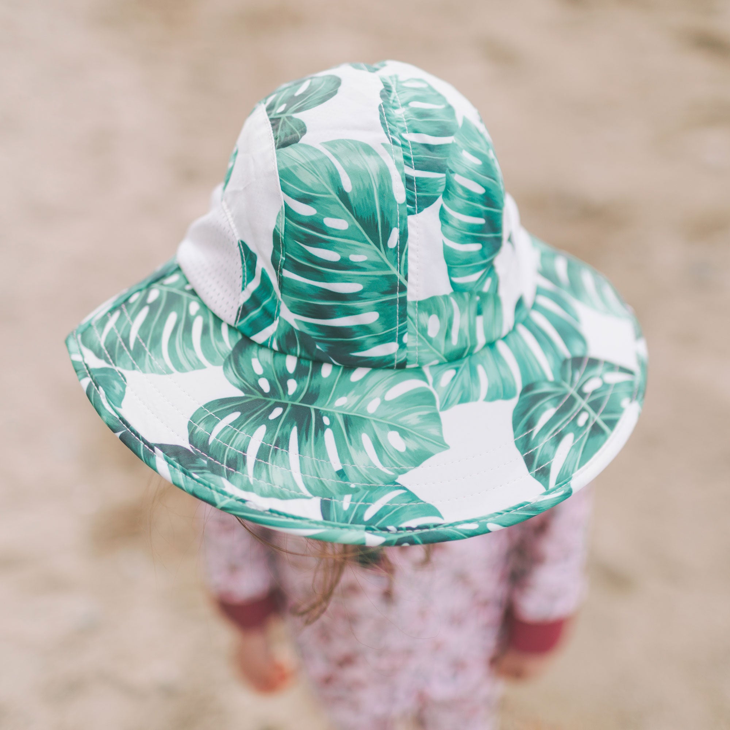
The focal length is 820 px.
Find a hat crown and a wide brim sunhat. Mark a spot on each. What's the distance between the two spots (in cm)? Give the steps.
Hat crown: pixel (364, 225), depth: about 40.7 cm
Wide brim sunhat: pixel (369, 328), depth: about 42.4 cm
Offset across the image: about 5.1 cm
Depth offset = 42.4 - 40.7 = 1.7 cm
Total distance = sqrt(offset across the image^2 + depth offset^2) = sqrt(5.1^2 + 1.7^2) = 5.4 cm
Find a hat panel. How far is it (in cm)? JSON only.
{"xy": [344, 228], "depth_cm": 40.7}
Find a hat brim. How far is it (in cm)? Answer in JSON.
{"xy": [368, 415], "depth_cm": 42.7}
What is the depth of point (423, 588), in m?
0.56
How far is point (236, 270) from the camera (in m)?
0.44
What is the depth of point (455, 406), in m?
0.43
